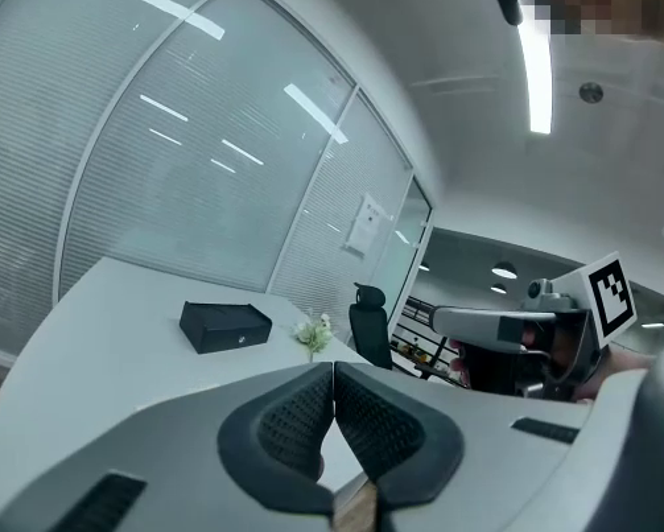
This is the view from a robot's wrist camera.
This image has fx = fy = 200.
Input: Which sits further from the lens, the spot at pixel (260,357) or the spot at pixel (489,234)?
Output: Probably the spot at pixel (489,234).
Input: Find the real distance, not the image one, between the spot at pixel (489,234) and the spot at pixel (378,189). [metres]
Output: Estimated: 1.8 metres.
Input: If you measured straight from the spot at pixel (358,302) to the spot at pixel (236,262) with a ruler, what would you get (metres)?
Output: My estimate is 0.8 metres.
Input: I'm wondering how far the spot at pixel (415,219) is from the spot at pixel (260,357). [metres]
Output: That's roughly 2.5 metres.
